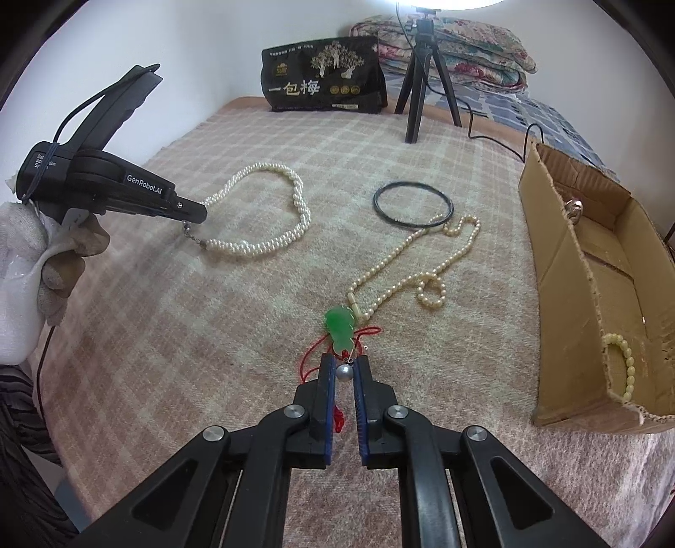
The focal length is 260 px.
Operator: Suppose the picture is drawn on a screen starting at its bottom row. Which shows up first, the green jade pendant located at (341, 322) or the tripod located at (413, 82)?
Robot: the green jade pendant
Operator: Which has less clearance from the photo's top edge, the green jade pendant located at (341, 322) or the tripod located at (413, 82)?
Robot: the tripod
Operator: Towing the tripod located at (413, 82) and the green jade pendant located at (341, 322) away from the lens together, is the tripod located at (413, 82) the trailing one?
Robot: no
